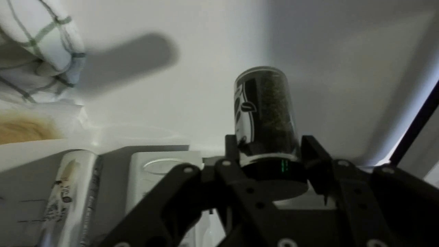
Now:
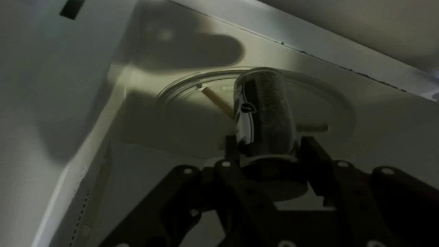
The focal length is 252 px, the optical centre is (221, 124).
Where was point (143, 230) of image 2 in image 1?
on the gripper
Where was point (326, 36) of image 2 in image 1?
hidden
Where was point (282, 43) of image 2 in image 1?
hidden
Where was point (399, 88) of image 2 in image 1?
hidden
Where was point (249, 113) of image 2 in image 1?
moved
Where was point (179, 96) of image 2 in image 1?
hidden
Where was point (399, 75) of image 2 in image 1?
hidden
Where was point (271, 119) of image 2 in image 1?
moved
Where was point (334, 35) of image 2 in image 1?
hidden
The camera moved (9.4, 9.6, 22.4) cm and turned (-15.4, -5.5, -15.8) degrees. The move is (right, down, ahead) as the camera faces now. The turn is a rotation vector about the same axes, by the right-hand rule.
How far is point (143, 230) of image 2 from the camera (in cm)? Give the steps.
In image 1: it moves with the camera, so can't triangulate
Estimated depth ≈ 8.3 cm
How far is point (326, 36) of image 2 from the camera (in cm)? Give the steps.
In image 1: hidden, so can't triangulate
Estimated depth ≈ 24.9 cm
